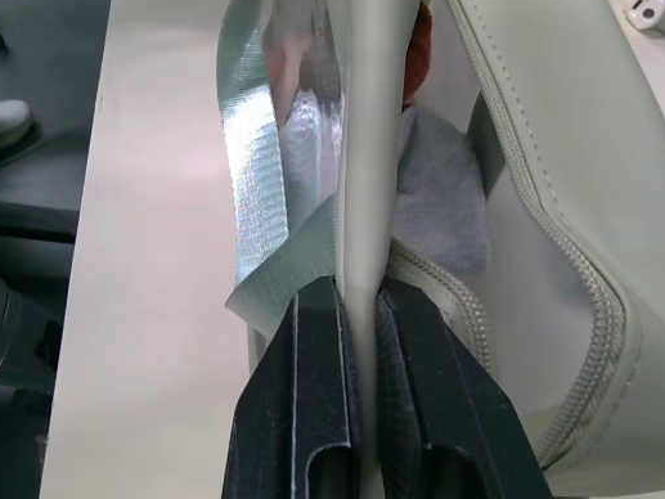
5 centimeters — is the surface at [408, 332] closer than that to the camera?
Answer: no
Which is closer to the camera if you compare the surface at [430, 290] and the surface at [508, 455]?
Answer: Pretty sure it's the surface at [508, 455].
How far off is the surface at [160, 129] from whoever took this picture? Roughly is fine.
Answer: Looks like 28 centimeters.
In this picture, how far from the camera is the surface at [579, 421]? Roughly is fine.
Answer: It's roughly 8 centimeters from the lens.
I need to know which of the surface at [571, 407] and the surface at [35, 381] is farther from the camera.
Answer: The surface at [35, 381].
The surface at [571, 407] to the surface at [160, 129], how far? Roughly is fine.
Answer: They're about 26 centimeters apart.
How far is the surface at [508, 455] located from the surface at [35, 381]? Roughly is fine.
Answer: Roughly 49 centimeters in a straight line.
